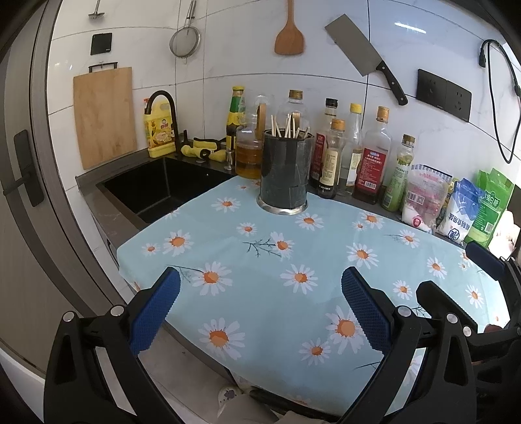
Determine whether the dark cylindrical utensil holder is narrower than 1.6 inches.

no

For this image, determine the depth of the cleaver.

roughly 13.8 inches

